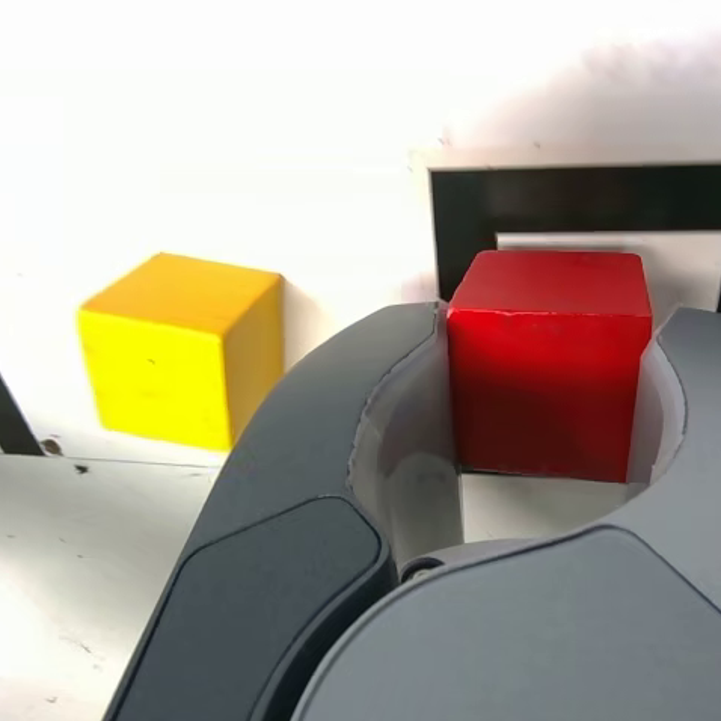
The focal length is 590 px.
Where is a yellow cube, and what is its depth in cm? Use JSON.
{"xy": [183, 335], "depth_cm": 14.8}
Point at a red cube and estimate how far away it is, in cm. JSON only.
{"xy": [548, 328], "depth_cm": 11.4}
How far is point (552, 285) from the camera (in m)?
0.127
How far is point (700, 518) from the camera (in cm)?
6.4
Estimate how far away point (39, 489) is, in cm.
25.4
